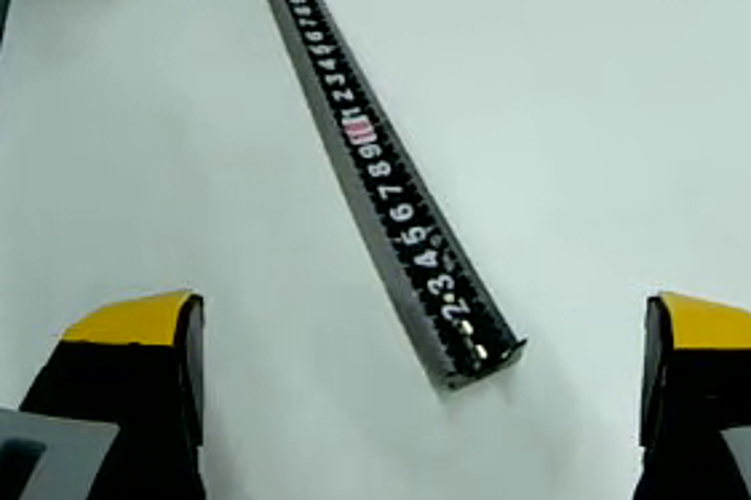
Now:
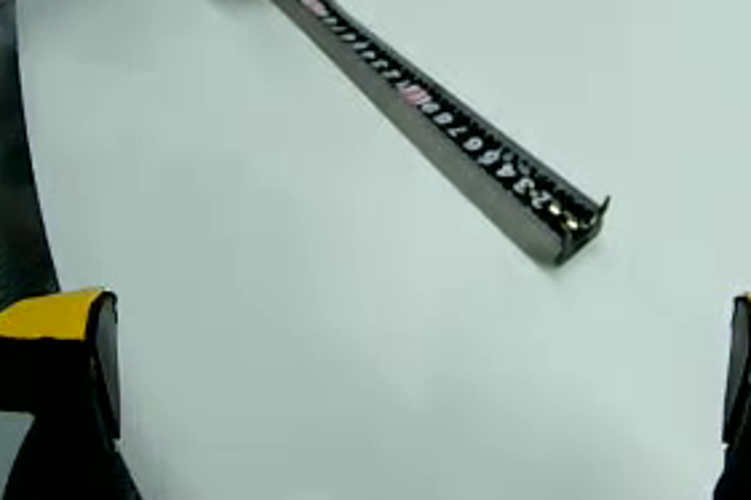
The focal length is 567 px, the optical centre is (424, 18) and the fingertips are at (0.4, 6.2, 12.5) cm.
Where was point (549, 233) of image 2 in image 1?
[448, 356]
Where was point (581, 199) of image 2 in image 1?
[500, 324]
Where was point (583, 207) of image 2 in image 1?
[499, 335]
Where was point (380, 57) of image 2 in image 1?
[340, 69]
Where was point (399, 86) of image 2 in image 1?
[345, 115]
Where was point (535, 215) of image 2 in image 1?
[439, 329]
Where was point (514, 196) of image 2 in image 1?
[423, 298]
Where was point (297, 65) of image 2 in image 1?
[260, 55]
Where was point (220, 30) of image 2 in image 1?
[198, 0]
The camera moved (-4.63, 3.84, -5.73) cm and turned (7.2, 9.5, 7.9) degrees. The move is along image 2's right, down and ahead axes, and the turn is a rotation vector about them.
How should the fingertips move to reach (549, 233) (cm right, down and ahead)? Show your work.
In image 1: (448, 356)
Lens distortion: too large to triangulate
Depth ~ 19.3 cm
Right of the camera ~ 4.6 cm
Down from the camera ~ 7.9 cm
Offset = (right, down, depth) - fingertips = (4.6, 7.9, 19.3) - (0.4, 6.2, 12.5) = (4.2, 1.7, 6.8) cm
Between the fingers? no
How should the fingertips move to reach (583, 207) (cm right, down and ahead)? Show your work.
In image 1: (499, 335)
Lens distortion: too large to triangulate
Depth ~ 19.7 cm
Right of the camera ~ 5.9 cm
Down from the camera ~ 7.0 cm
Offset = (right, down, depth) - fingertips = (5.9, 7.0, 19.7) - (0.4, 6.2, 12.5) = (5.5, 0.8, 7.2) cm
Between the fingers? no
